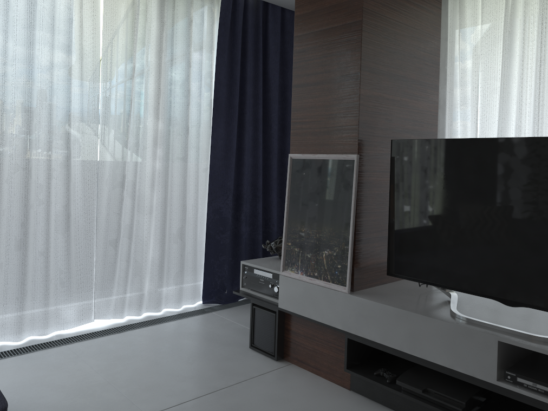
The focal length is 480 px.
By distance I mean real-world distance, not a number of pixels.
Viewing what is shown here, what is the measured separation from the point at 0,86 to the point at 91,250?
1.18 metres

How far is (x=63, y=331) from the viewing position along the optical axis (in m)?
3.22

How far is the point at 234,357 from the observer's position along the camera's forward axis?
291 centimetres

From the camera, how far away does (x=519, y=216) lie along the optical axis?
201 centimetres

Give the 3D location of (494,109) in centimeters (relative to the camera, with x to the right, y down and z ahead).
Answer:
(159, -70, 341)

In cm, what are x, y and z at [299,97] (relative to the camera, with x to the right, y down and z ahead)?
(15, -62, 272)

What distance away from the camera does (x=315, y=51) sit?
8.58 feet

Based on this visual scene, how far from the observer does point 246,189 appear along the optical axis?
4085 mm

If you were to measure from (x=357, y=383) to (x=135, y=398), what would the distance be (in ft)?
3.58

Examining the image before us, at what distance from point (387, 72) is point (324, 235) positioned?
947 mm

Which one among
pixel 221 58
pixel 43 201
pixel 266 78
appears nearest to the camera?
pixel 43 201

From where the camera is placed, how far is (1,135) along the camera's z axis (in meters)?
2.81

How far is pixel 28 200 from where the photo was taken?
2928 millimetres

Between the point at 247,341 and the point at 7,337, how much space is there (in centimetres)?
146

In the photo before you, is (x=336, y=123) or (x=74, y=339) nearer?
(x=336, y=123)

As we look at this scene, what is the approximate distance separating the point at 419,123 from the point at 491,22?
4.03 ft

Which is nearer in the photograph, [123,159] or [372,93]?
[372,93]

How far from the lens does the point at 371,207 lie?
2542 mm

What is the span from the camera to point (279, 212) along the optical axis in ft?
14.6

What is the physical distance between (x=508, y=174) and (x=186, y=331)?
2257 mm

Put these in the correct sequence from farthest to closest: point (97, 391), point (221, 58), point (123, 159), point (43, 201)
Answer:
point (221, 58) → point (123, 159) → point (43, 201) → point (97, 391)

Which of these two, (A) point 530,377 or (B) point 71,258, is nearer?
(A) point 530,377

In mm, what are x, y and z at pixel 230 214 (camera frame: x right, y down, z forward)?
(-356, 74, 3981)
